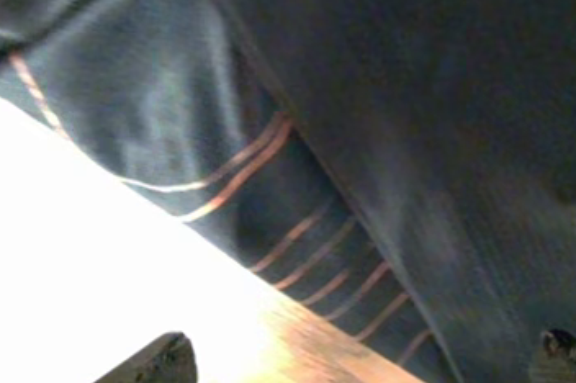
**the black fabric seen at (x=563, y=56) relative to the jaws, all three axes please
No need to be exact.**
right by 42mm, then up by 45mm, then forward by 40mm

